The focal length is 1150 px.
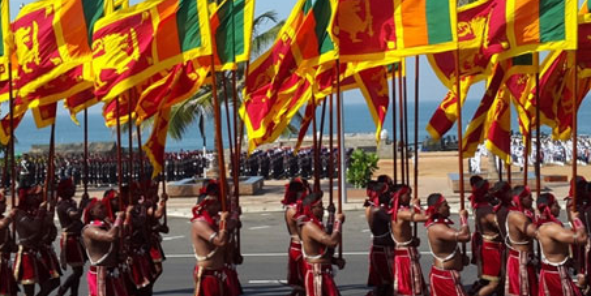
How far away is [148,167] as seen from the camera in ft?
121

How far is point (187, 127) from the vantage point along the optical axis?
108ft

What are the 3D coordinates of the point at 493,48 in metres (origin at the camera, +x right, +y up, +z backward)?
(2.16, 1.08, -12.58)

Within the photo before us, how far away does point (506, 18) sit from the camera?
12.4 m

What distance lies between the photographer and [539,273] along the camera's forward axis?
11622mm

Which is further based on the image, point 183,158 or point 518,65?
point 183,158

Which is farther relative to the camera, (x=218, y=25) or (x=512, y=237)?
(x=218, y=25)

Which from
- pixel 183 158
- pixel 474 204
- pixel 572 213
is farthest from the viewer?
pixel 183 158

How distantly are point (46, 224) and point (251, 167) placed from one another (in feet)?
82.9

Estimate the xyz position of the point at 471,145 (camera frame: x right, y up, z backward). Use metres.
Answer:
(2.31, 0.03, -15.19)

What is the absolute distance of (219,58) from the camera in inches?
563

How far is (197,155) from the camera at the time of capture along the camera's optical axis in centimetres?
4176

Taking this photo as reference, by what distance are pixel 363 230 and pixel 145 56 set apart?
11277mm

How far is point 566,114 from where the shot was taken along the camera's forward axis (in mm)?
15975

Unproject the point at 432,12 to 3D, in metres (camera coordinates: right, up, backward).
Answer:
(1.46, 1.44, -12.29)

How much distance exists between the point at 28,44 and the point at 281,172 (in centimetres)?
2497

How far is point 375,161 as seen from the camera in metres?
32.7

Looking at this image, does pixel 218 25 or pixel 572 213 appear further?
pixel 218 25

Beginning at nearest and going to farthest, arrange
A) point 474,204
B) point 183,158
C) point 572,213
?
1. point 572,213
2. point 474,204
3. point 183,158

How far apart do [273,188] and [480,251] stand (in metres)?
20.8

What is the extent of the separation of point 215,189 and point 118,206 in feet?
5.97

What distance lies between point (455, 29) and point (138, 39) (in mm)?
3381

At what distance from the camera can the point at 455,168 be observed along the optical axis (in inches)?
1586
